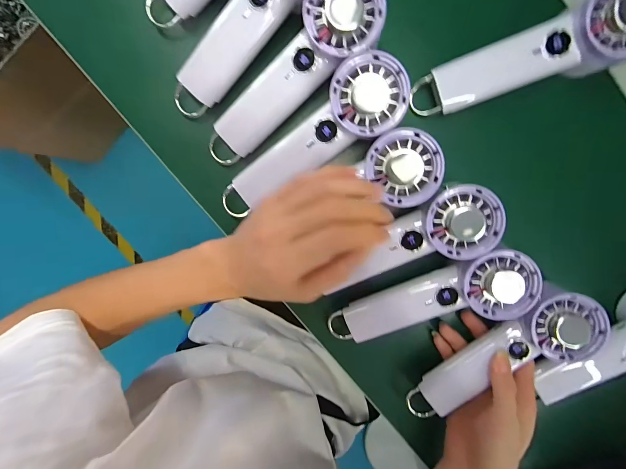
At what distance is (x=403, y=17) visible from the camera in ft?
1.302

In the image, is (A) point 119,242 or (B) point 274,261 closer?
(B) point 274,261

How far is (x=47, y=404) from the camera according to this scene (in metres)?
0.185

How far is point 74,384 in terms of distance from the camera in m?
0.204

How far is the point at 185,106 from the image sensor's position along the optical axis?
319 mm

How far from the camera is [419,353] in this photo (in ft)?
1.165

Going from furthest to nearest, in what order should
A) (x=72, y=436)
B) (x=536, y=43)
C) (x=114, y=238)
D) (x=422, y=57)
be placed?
1. (x=114, y=238)
2. (x=422, y=57)
3. (x=536, y=43)
4. (x=72, y=436)

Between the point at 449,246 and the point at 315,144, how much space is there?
0.150 m

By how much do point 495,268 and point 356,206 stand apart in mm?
156

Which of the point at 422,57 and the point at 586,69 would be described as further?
the point at 422,57

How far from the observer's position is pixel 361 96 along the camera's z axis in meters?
0.267

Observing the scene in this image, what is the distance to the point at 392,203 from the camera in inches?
10.85

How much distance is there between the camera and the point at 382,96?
26.3 centimetres

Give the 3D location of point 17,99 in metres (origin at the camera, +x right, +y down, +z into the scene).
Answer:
(-0.590, -0.270, 0.637)

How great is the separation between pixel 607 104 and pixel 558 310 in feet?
0.767

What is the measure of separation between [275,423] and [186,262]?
17.8 centimetres

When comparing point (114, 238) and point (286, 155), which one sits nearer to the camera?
point (286, 155)

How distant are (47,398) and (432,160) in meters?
0.313

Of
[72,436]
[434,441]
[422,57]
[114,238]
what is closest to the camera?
[72,436]

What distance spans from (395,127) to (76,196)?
1.231 metres

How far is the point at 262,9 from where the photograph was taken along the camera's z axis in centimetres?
27.3

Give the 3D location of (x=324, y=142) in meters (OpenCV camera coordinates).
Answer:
(0.010, -0.081, 0.285)

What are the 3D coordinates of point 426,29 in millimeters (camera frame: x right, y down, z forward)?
(137, -247, 388)
